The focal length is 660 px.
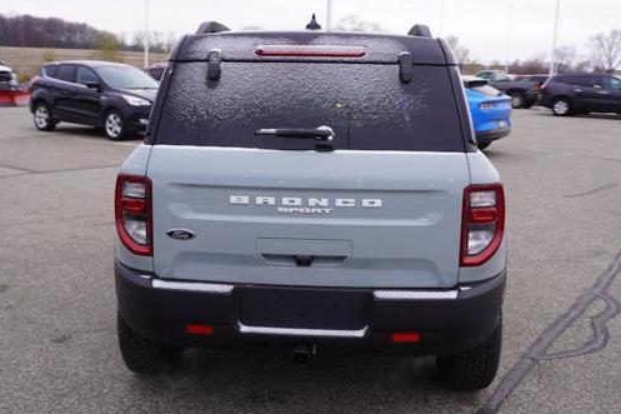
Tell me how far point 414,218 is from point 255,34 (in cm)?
118

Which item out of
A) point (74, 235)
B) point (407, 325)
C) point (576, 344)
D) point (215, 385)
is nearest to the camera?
point (407, 325)

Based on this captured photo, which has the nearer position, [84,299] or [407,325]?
[407,325]

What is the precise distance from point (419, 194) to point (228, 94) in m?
0.98

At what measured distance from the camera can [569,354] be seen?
4.09m

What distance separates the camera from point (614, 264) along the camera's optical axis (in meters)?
6.17

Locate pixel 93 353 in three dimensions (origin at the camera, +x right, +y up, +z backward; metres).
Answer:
(-1.30, -0.87, -3.92)

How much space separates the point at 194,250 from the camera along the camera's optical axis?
9.58 ft

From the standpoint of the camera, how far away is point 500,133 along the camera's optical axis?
13037 mm

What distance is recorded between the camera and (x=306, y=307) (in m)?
2.88

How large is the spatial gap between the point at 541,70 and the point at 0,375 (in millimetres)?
83248

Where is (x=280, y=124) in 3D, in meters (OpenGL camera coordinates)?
(-0.14, 0.37, -2.95)

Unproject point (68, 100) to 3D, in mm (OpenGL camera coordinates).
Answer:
(-5782, 2534, -15524)

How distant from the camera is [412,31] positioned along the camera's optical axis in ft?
12.0

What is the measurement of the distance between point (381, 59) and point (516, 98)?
32.5m

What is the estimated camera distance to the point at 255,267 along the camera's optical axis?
9.52ft

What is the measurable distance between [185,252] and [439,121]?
1.28 m

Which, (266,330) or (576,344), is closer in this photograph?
(266,330)

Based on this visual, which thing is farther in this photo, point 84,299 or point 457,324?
point 84,299

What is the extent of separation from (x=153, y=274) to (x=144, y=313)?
0.60 feet

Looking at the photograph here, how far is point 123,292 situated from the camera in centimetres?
310

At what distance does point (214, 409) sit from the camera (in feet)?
10.8

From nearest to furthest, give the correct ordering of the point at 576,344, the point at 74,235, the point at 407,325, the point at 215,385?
1. the point at 407,325
2. the point at 215,385
3. the point at 576,344
4. the point at 74,235
